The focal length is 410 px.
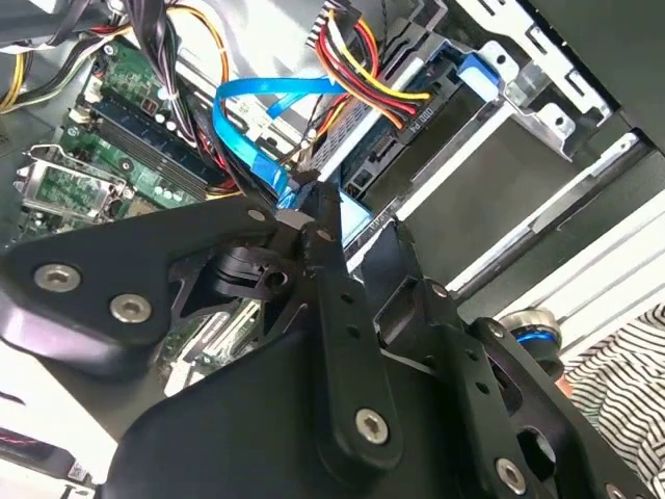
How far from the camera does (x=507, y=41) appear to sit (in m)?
0.151

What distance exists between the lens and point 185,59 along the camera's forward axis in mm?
293

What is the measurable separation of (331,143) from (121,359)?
16.6 centimetres

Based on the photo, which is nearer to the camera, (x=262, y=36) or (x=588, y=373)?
(x=262, y=36)

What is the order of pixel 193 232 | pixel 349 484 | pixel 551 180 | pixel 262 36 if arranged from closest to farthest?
pixel 349 484 → pixel 193 232 → pixel 551 180 → pixel 262 36

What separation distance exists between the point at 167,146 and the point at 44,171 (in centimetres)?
9.9

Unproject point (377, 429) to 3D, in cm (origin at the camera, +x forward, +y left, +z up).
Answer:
(6.3, -0.7, -2.8)

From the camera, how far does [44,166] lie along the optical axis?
11.87 inches

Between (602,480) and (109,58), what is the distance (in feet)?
1.113

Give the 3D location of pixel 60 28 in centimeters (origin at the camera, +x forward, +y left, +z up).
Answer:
(20.8, 13.8, 11.2)

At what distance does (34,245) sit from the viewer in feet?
0.219

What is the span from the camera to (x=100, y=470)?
6.0cm

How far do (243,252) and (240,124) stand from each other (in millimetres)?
194

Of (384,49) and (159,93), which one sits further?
(159,93)

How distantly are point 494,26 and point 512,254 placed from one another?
9.3cm

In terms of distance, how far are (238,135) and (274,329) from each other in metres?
0.084

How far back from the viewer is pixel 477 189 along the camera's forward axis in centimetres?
25.9

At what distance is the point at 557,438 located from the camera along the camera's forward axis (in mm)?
90

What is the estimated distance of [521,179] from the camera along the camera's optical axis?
0.722 ft

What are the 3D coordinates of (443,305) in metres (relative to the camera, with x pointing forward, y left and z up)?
(0.116, -0.032, -0.016)

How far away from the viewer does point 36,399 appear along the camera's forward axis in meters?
0.063

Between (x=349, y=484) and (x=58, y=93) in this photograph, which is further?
(x=58, y=93)

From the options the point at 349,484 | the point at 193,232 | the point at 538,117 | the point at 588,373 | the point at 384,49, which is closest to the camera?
the point at 349,484
